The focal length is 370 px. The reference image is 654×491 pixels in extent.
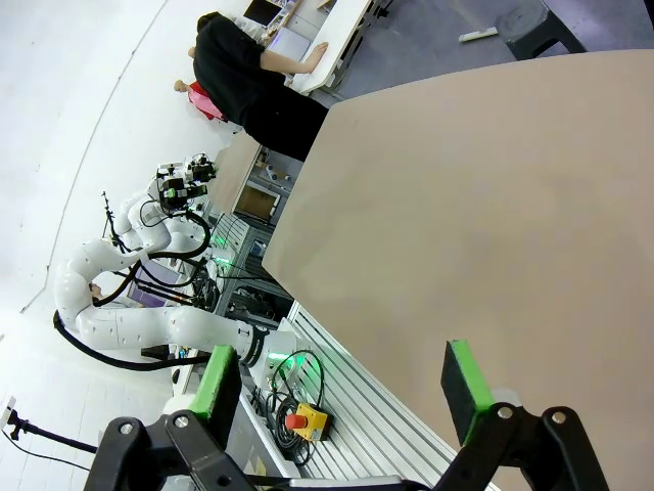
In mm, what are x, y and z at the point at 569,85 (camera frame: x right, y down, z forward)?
(356, -245, 429)

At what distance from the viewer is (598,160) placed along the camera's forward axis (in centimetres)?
36.9

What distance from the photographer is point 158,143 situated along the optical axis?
15.096ft

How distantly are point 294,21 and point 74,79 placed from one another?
2992 millimetres

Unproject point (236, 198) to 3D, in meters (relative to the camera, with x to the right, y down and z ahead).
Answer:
(-0.498, -0.284, 1.963)

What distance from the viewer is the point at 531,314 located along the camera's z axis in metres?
0.39

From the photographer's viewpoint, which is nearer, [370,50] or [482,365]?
[482,365]

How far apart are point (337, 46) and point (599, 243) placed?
4.738 ft

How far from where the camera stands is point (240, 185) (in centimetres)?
199.6

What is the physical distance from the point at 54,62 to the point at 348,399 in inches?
210.11

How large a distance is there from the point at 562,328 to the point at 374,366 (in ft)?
1.05

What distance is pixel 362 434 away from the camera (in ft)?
2.42

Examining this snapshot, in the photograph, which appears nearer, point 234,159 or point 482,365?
point 482,365

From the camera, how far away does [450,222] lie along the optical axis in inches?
22.28

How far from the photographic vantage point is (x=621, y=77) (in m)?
0.35

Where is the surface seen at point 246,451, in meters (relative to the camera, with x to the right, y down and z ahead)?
(-0.253, 0.619, 1.020)

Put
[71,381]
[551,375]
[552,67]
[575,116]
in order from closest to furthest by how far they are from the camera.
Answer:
[551,375] < [575,116] < [552,67] < [71,381]

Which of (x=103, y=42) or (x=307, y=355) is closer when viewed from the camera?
(x=307, y=355)

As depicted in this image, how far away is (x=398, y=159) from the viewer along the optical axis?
2.466ft

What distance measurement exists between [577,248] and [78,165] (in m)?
5.21

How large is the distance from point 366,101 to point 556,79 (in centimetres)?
60.2

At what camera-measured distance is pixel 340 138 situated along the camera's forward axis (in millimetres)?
1042

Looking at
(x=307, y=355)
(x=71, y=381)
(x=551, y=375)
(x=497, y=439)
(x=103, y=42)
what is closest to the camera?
(x=497, y=439)
